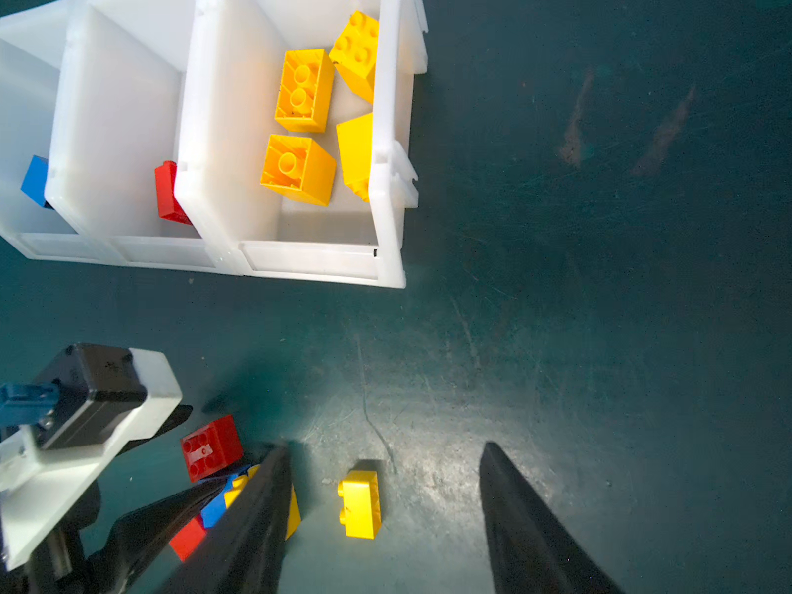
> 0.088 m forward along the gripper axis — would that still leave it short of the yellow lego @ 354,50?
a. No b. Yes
b. Yes
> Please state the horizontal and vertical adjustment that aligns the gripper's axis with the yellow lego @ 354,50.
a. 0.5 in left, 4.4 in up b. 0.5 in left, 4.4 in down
a. 0.5 in left, 4.4 in up
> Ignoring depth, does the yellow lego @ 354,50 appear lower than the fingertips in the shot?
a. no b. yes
a. no
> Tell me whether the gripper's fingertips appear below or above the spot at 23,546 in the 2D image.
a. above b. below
a. above
